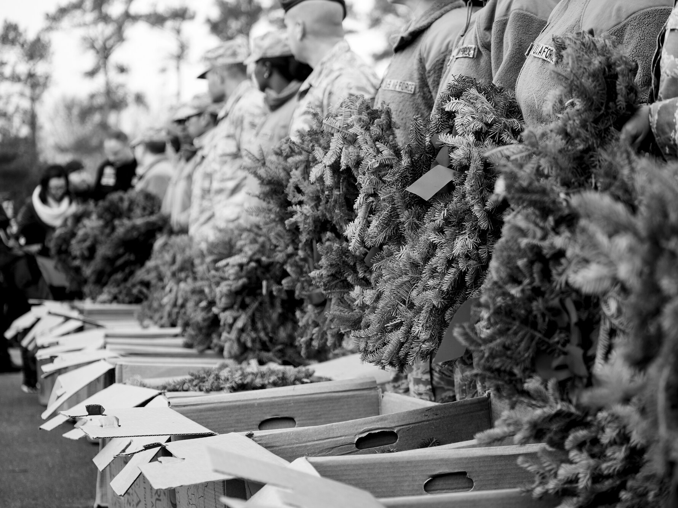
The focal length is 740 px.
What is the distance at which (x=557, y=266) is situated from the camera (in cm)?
130

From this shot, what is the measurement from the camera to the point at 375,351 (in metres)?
2.14

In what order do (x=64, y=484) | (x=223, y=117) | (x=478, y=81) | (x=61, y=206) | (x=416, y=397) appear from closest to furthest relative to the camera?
1. (x=478, y=81)
2. (x=416, y=397)
3. (x=64, y=484)
4. (x=223, y=117)
5. (x=61, y=206)

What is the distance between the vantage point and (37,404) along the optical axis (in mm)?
5730

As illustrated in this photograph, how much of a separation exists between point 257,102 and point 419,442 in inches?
123

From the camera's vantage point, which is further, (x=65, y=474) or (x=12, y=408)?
(x=12, y=408)

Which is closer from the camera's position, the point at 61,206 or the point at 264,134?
the point at 264,134

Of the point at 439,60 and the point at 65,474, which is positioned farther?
the point at 65,474

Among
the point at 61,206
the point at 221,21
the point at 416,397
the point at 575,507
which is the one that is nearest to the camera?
the point at 575,507

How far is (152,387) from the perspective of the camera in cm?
255

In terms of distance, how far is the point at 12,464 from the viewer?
4.18m

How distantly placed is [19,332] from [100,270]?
723mm

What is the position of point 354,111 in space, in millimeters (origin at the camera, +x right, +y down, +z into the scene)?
(49, -445, 2312)

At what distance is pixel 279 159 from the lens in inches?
112

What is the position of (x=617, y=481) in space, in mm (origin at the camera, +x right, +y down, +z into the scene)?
(479, 392, 1266)

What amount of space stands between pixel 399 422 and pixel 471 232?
21.8 inches

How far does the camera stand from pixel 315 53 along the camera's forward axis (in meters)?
3.80

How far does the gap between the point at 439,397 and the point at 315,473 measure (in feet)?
3.85

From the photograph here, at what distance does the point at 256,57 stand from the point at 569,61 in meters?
3.10

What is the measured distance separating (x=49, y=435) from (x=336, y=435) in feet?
11.8

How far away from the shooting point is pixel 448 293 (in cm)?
187

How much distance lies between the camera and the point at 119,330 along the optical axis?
3.88 meters

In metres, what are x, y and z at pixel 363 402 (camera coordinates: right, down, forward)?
(0.08, 0.48, 2.42)
